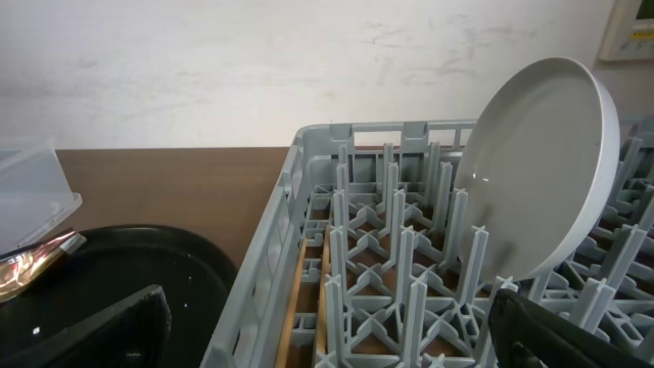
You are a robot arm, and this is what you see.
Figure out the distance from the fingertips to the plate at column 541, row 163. 25.3 centimeters
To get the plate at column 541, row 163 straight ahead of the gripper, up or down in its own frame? down
